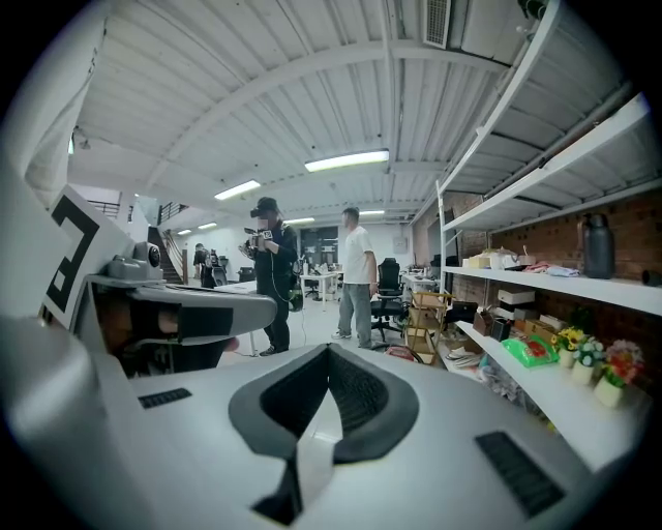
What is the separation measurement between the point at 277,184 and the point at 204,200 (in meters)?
2.47

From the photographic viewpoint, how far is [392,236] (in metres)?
4.96

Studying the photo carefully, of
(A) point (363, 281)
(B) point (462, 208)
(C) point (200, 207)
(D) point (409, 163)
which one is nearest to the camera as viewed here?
(A) point (363, 281)

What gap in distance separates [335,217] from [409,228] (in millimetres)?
2461

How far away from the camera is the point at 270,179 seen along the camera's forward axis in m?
3.07

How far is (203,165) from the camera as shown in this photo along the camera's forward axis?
213.7 centimetres

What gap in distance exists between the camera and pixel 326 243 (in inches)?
194.58

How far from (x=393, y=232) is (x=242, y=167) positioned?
4.61 metres

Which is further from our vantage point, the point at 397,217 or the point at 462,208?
the point at 397,217

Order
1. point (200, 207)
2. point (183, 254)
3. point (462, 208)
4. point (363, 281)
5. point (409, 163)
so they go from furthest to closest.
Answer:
point (183, 254) > point (200, 207) > point (409, 163) > point (462, 208) > point (363, 281)

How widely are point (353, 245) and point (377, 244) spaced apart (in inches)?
146.98

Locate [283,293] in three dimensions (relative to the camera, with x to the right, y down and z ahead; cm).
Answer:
(-42.7, 22.8, 143.2)

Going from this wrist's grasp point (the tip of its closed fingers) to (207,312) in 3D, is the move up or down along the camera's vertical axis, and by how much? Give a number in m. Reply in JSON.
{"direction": "up", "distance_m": 0.028}

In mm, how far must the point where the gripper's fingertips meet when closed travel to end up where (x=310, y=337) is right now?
2223

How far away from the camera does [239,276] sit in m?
4.71

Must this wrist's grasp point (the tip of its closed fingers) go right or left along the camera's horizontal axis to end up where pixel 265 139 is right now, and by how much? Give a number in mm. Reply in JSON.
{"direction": "left", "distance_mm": 956}

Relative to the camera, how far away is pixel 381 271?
11.906ft

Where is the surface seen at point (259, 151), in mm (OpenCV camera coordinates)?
(-1170, -1962, 2122)

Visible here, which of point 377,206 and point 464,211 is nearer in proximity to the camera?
point 464,211

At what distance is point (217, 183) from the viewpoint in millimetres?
2882

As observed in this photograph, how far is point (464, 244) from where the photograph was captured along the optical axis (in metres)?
1.96

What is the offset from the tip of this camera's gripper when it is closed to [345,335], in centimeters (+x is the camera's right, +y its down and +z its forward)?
(23.7, 86.6, 194.8)

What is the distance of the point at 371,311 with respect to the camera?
78.83 inches

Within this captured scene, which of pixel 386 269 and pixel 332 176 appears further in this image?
pixel 386 269

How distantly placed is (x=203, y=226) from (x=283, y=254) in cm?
545.1

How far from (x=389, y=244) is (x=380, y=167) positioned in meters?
2.93

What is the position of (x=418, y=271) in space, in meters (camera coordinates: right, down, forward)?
(2.309, 0.065, 3.740)
